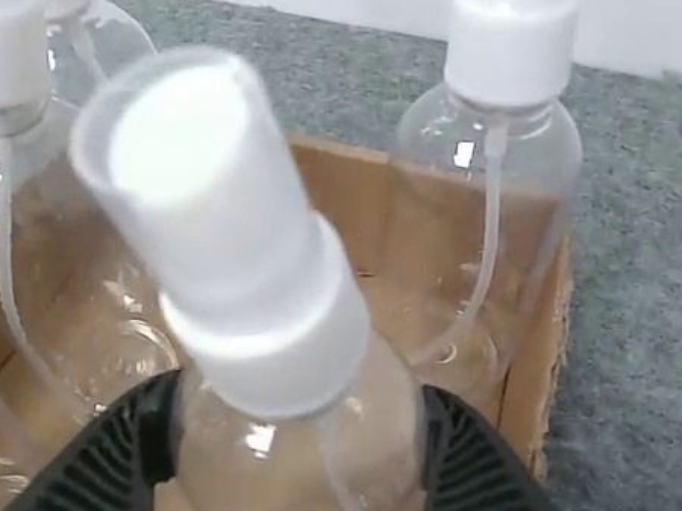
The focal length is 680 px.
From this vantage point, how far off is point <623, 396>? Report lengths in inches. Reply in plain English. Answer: Point <623, 396> has a depth from the camera of 8.6 inches.
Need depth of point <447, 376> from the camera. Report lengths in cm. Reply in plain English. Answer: Point <447, 376> lies at roughly 22.2 centimetres from the camera.
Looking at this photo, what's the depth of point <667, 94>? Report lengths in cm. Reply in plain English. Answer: The distance from the camera to point <667, 94> is 32.5 centimetres.
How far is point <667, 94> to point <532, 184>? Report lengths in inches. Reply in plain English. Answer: Point <667, 94> and point <532, 184> are 7.7 inches apart.
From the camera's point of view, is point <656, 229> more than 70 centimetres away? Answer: no
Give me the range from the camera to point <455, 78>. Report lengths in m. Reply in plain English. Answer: The z-distance from the camera to point <455, 78> is 0.146 metres.
